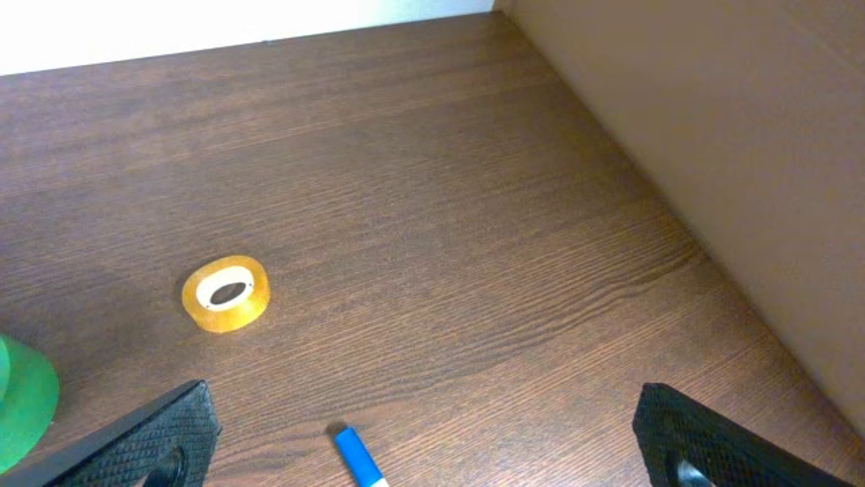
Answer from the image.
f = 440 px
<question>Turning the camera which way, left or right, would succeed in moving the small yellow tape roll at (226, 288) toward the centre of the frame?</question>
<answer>left</answer>
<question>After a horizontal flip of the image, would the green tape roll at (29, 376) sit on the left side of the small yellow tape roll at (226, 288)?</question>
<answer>no</answer>
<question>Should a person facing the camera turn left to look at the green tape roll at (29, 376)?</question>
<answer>no</answer>
